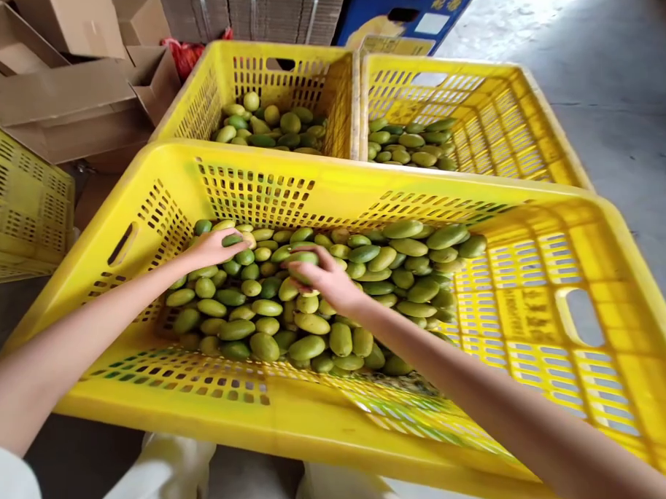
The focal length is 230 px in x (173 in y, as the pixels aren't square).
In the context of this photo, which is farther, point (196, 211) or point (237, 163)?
point (196, 211)

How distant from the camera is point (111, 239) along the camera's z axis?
0.208 m

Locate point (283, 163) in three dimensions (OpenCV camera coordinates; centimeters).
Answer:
(-6.8, -16.3, 31.8)

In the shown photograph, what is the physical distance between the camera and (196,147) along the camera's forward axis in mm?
273

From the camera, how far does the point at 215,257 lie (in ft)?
1.011

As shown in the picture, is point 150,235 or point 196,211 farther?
point 196,211

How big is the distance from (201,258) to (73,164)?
666 mm

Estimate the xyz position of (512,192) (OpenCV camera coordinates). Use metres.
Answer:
(0.225, -0.101, 0.406)

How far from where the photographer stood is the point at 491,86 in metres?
0.681

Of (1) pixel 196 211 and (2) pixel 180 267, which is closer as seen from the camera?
(2) pixel 180 267

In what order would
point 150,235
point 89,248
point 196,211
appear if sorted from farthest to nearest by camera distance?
point 196,211
point 150,235
point 89,248

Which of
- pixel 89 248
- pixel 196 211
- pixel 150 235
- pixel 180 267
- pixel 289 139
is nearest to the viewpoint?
pixel 89 248

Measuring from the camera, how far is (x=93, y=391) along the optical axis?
0.147 m

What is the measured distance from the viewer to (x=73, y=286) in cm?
16.5

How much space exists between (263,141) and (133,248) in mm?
463

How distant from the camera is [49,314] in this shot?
0.147 metres

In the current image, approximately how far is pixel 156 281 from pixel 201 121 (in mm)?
520

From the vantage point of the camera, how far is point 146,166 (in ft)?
0.795

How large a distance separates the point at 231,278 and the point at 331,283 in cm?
29.2

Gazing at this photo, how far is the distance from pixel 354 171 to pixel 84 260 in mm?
371

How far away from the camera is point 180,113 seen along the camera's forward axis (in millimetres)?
360

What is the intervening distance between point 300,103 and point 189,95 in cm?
35.0

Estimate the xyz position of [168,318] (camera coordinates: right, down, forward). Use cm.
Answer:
(-34.4, 20.2, 40.8)
